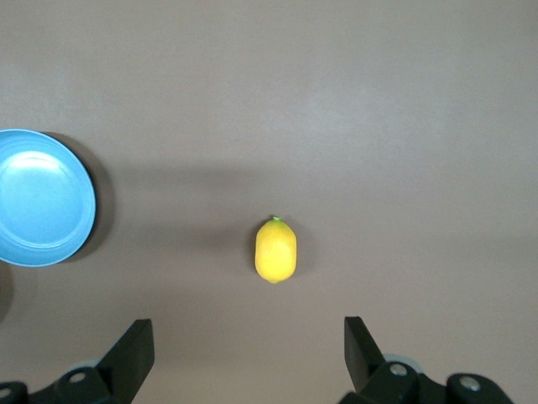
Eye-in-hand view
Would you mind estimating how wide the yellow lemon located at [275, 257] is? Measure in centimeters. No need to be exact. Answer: Close to 5 cm.
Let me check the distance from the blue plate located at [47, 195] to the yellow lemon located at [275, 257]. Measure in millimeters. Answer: ~345 mm
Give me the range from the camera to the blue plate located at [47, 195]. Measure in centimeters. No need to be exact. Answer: About 47 cm.
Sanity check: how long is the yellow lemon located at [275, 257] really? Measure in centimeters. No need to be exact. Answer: I'd guess 9 cm.
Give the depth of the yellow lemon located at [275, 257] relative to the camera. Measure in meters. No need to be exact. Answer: It's 0.42 m away.
